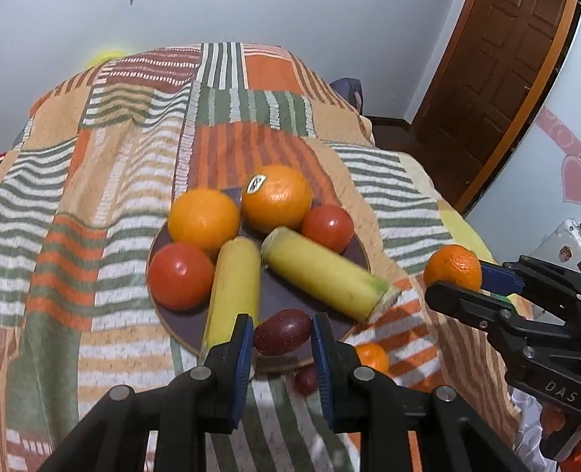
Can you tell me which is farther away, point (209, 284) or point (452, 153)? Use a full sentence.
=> Seen from the camera, of point (209, 284) and point (452, 153) the further one is point (452, 153).
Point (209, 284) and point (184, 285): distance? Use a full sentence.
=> Between point (209, 284) and point (184, 285), the distance is 1.9 centimeters.
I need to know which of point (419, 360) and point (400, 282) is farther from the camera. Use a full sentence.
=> Comparing point (400, 282) and point (419, 360), the more distant object is point (400, 282).
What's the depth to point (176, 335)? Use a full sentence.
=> From the viewpoint of this photo, point (176, 335) is 17.0 centimeters away.
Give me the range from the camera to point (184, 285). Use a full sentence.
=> Point (184, 285) has a depth from the camera of 17.5 centimeters.
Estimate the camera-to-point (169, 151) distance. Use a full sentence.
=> From where the picture was taken, point (169, 151) is about 30.6 centimeters away.
